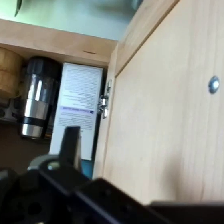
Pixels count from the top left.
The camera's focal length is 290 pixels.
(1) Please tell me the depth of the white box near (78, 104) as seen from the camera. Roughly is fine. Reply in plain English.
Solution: Relative to the camera, the white box near (78, 104) sits at a depth of 51 centimetres.
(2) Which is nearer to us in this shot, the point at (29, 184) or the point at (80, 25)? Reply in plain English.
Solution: In the depth comparison of the point at (29, 184) and the point at (80, 25), the closer one is the point at (29, 184).
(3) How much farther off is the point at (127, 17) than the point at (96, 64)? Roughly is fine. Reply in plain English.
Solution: The depth of the point at (127, 17) exceeds that of the point at (96, 64) by 34 centimetres.
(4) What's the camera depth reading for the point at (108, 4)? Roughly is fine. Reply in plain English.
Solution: The camera sees the point at (108, 4) at a depth of 85 centimetres.
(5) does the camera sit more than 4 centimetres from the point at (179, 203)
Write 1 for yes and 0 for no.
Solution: 1
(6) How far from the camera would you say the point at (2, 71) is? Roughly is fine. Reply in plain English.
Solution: Looking through the camera, the point at (2, 71) is about 50 centimetres away.
